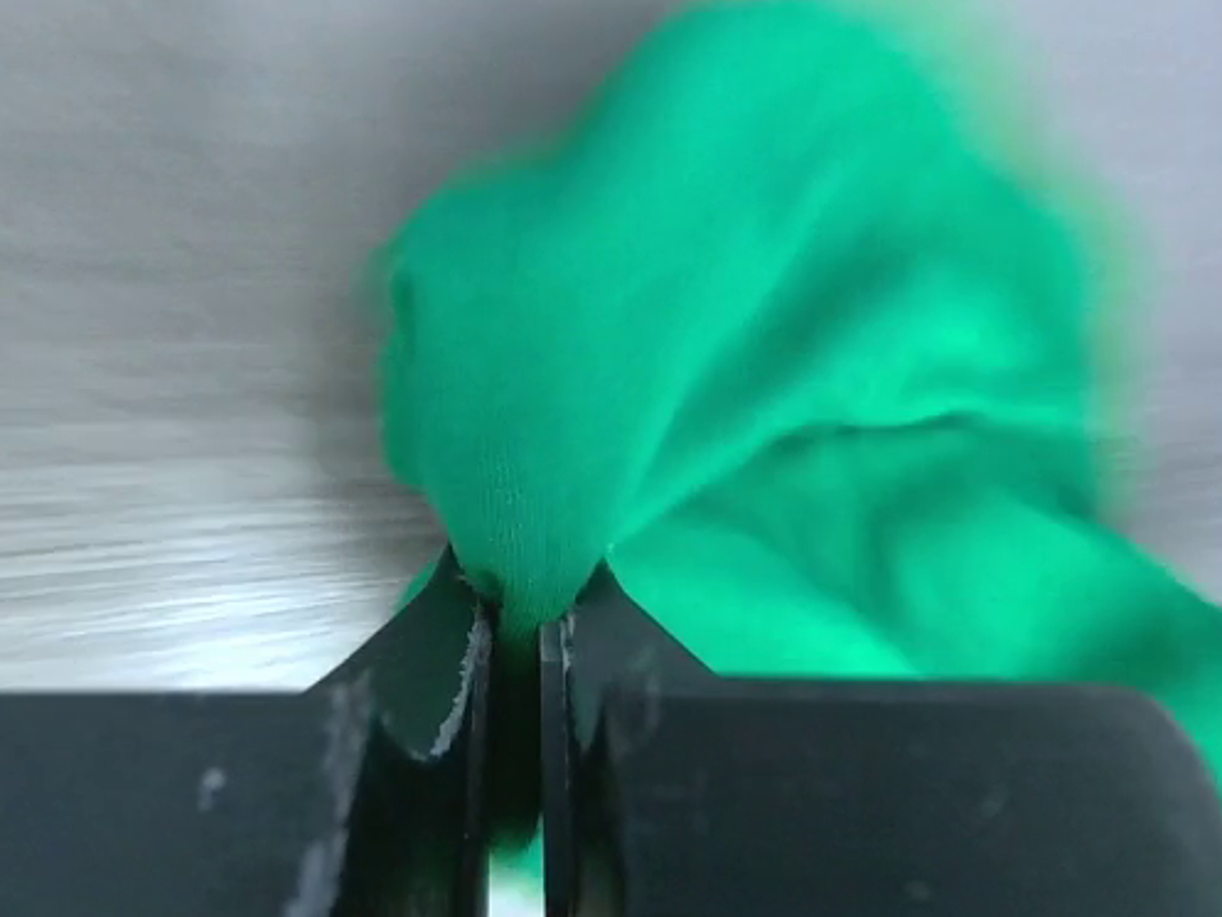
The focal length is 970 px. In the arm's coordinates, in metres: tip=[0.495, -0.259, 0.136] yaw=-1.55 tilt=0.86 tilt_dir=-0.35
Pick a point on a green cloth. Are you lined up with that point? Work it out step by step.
Green cloth: pixel (751, 342)
Going straight down, the gripper lands at: (352, 441)
Error right in the picture ≈ 0.113 m
Error up in the picture ≈ 0.027 m
Picture right, in the arm's axes = (cos(yaw), sin(yaw)) = (cos(-1.55), sin(-1.55)) = (0.021, -1.000)
Picture up, in the arm's axes = (-sin(yaw), cos(yaw)) = (1.000, 0.021)
Move = error right × picture right + error up × picture up = 0.113 × (0.021, -1.000) + 0.027 × (1.000, 0.021) = (0.029, -0.112) m
New position = tip + move = (0.495, -0.259) + (0.029, -0.112) = (0.524, -0.371) m
Distance to move = √(0.029² + (-0.112)²) = 0.116 m
Lined up (within 0.02 m)? 0.116 ≥ 0.02, so no
